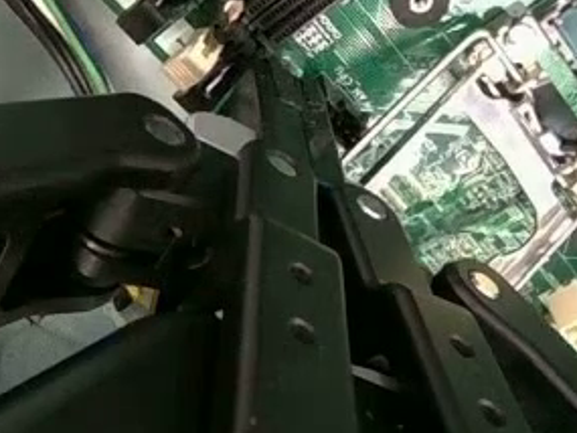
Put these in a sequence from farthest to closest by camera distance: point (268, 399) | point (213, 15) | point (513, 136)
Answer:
point (513, 136) > point (213, 15) > point (268, 399)

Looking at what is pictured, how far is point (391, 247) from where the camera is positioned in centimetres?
12.3

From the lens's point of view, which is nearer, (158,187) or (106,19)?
(158,187)

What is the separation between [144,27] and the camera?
144 millimetres

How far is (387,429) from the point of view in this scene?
0.299 feet

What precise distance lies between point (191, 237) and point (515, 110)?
0.087m

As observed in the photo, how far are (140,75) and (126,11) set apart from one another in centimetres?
3.5

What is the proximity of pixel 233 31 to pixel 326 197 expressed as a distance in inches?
1.75

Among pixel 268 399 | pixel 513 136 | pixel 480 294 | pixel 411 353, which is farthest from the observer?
pixel 513 136

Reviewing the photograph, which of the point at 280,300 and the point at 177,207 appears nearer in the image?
the point at 280,300

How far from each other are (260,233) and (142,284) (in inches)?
0.98

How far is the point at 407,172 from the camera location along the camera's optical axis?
0.614 feet

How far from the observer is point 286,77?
159 millimetres

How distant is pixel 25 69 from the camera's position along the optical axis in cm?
17.8

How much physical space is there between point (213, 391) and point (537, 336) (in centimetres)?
5.9

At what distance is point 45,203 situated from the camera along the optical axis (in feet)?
0.318

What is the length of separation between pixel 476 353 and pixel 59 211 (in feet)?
0.183

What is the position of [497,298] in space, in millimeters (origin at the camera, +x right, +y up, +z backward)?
(31, -12, -124)

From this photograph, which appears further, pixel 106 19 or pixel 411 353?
pixel 106 19

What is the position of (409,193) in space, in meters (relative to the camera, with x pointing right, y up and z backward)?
(0.028, 0.006, -0.190)

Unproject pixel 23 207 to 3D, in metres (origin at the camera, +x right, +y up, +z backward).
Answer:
(-0.032, 0.001, -0.094)

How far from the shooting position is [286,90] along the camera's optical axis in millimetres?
154

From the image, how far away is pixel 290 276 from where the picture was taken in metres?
0.095
